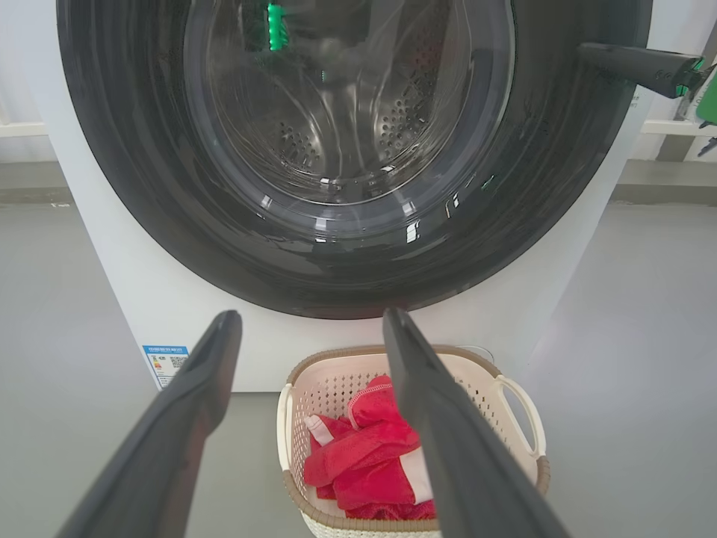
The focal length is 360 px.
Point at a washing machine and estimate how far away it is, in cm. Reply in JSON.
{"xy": [343, 158], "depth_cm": 39.5}
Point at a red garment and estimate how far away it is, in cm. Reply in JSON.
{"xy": [366, 471], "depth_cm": 40.8}
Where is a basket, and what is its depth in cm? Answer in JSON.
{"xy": [332, 374], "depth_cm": 50.5}
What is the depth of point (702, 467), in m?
0.463
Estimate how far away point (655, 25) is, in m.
0.281
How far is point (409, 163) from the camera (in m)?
0.381
